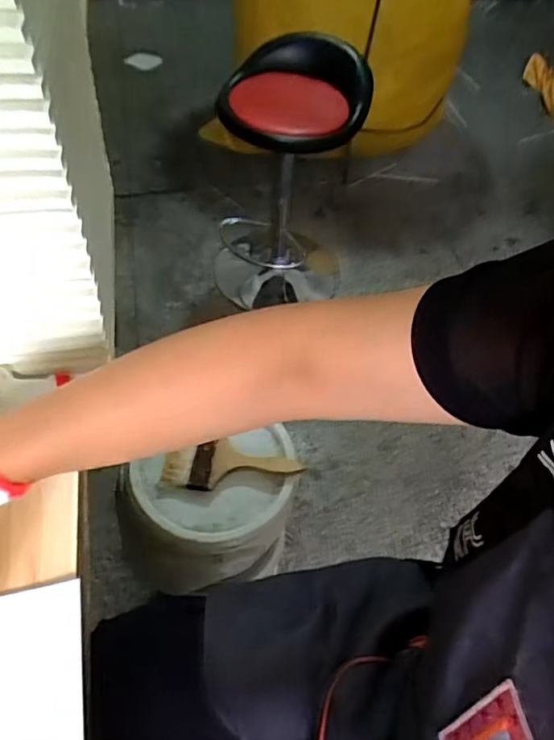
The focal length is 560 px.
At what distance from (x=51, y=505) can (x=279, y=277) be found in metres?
1.331

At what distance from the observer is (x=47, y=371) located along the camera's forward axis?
0.482 metres

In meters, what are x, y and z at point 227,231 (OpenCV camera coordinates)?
(-0.153, -0.427, 1.747)

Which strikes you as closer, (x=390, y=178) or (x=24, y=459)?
(x=24, y=459)

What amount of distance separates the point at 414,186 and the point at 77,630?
2082 mm

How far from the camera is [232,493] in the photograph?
817 mm

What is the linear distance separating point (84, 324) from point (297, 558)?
94.1 centimetres

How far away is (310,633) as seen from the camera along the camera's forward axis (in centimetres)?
47.2

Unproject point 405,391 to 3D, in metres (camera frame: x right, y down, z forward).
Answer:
(0.073, 0.012, 0.320)

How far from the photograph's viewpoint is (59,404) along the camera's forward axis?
0.326m

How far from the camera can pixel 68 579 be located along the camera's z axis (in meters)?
0.387

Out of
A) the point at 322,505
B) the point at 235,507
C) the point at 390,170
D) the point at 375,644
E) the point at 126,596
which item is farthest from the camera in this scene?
the point at 390,170

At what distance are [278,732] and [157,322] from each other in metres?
1.309

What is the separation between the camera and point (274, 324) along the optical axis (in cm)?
35.8

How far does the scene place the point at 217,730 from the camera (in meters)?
0.467

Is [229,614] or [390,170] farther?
[390,170]

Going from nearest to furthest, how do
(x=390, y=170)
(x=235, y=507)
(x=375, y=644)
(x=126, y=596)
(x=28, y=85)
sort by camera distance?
(x=28, y=85) < (x=375, y=644) < (x=235, y=507) < (x=126, y=596) < (x=390, y=170)

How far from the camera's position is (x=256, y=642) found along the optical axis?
469mm

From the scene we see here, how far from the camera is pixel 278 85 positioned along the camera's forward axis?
1.430 m

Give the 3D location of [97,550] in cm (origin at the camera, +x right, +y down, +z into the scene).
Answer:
(-39.1, 39.1, 122.8)

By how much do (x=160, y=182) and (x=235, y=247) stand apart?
55.1cm

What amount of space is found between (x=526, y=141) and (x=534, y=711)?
8.383ft

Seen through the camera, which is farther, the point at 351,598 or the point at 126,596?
the point at 126,596
